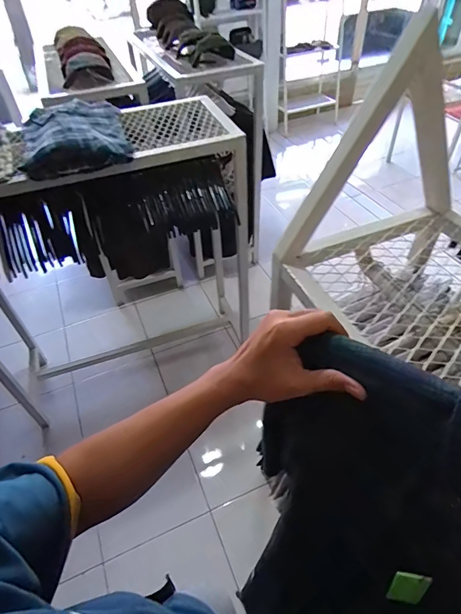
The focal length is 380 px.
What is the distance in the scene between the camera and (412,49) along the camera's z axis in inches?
20.02

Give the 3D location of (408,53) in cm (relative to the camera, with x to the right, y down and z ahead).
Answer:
(24.1, -34.4, 51.1)

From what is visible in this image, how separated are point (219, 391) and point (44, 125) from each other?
1.030 metres

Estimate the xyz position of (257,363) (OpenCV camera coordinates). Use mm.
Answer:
(26, 55, 367)

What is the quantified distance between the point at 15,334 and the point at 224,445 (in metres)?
1.317

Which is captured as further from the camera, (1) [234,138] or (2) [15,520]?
(1) [234,138]

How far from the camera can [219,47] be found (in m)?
1.673

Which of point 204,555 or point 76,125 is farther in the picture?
point 204,555

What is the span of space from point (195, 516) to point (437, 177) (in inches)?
52.78

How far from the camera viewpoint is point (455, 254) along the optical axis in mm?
685

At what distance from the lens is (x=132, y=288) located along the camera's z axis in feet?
6.876

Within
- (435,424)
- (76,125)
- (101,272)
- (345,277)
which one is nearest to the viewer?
(435,424)

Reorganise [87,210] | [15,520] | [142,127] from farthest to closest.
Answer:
[87,210] → [142,127] → [15,520]

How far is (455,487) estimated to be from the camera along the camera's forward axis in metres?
0.273

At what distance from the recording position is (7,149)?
3.428 ft

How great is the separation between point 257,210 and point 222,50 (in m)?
0.767

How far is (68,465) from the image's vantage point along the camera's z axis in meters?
0.397

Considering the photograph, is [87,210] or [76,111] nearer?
[76,111]

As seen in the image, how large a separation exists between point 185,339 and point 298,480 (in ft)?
4.920

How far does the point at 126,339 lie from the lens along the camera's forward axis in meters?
2.307

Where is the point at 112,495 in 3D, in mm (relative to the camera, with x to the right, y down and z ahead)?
(-129, 206, 413)

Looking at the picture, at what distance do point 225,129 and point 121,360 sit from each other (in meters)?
1.169

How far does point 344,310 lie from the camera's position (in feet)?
1.947
